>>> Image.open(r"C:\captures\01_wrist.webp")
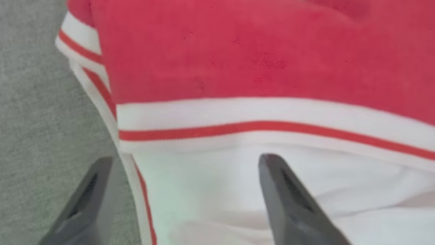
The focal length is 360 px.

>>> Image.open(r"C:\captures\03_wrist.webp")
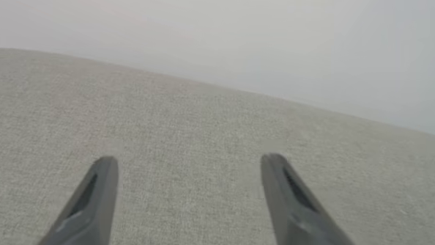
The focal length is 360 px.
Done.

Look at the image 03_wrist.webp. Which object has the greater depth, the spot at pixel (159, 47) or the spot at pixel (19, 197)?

spot at pixel (159, 47)

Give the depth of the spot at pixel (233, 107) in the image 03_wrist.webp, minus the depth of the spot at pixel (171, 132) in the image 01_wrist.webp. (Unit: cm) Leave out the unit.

23.4

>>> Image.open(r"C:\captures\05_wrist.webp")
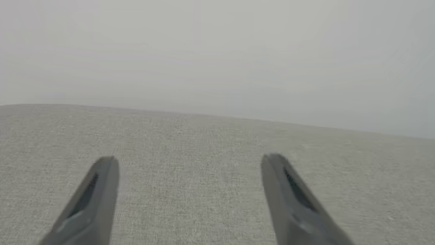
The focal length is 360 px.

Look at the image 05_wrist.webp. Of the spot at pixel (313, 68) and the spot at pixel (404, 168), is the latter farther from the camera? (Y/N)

N

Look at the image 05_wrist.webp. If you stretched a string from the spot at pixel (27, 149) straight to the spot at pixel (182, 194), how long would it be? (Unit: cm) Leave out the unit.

16.6

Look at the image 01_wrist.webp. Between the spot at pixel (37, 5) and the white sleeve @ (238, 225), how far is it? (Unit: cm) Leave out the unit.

11.5

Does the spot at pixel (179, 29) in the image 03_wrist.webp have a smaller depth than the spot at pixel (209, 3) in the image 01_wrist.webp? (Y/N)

N

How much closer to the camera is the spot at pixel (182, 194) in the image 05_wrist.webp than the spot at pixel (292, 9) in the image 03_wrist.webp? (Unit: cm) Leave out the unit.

21.7

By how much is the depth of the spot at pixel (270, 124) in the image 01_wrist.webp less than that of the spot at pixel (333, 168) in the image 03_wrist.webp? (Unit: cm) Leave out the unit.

17.0

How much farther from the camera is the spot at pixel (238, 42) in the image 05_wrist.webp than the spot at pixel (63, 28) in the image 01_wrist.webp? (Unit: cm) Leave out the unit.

43.2

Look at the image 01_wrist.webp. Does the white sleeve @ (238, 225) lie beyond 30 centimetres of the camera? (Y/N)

N

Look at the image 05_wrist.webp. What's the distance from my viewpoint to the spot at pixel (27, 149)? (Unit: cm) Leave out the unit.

34.1

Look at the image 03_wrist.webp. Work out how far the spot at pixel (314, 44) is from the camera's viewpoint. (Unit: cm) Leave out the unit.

55.7

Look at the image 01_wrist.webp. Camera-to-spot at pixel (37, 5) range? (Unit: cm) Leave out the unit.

13.2

